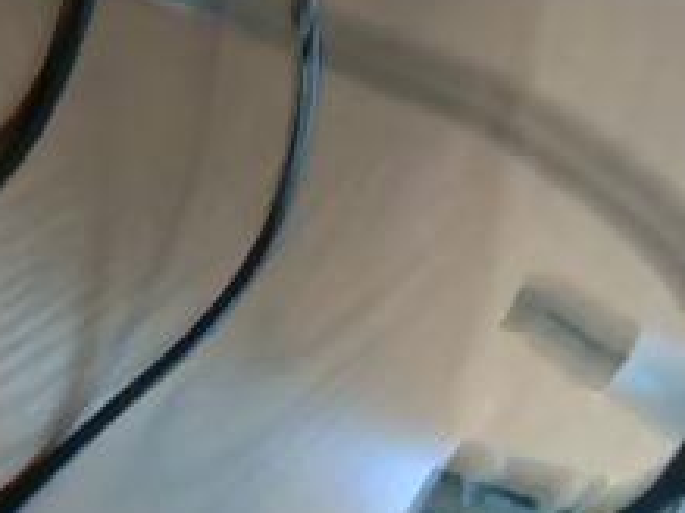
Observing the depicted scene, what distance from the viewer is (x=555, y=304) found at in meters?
0.745

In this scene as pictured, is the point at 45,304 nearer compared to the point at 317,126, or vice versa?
the point at 45,304

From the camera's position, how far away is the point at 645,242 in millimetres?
714

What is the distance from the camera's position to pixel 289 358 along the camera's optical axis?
380 millimetres

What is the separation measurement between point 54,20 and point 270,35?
109 mm

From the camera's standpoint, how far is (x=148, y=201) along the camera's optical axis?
0.244 metres

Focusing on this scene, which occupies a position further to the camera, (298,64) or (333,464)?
(333,464)

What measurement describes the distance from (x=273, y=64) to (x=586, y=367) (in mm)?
507

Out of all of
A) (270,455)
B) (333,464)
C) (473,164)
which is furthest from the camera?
(473,164)

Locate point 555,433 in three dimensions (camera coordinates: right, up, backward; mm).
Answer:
(146, -128, -778)

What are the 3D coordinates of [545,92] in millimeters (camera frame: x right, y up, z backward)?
(122, 103, -699)

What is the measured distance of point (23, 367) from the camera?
207 millimetres

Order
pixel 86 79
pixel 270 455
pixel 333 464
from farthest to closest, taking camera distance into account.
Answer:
pixel 333 464 → pixel 270 455 → pixel 86 79

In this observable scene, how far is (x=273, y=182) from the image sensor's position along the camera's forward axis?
1.058ft

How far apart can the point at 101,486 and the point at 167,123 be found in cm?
9.4

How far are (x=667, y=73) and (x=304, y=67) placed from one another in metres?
0.409

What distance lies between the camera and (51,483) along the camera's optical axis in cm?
22.9

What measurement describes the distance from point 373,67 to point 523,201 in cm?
35.7

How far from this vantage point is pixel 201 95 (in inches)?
10.16

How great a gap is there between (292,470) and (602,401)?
38.9 centimetres

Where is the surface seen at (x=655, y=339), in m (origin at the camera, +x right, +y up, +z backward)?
(0.198, -0.056, -0.734)

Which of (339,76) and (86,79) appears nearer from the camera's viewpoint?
(86,79)

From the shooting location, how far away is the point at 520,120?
2.327 feet
